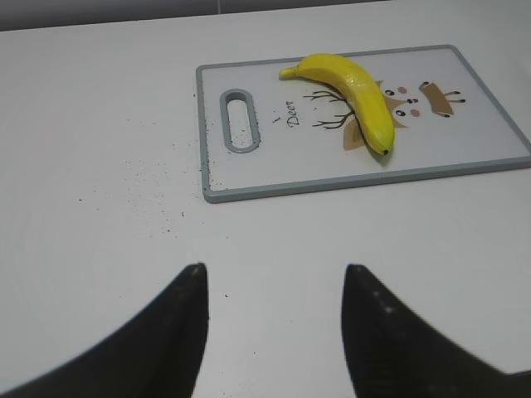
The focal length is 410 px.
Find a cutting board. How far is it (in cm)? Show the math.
Pixel: (277, 137)
Edge pixels: (200, 134), (501, 107)
Span in pixels = √((501 − 200)² + (134 − 107)²) = 302 px
True span ≈ 35.2 cm
Depth = focal length × true span / span in pixels = 410 × 35.2 / 302 = 47.8 cm
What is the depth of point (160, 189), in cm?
42.7
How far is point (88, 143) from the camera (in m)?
0.474
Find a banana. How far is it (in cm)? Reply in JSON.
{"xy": [333, 70], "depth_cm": 48.9}
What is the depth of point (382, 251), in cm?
37.2
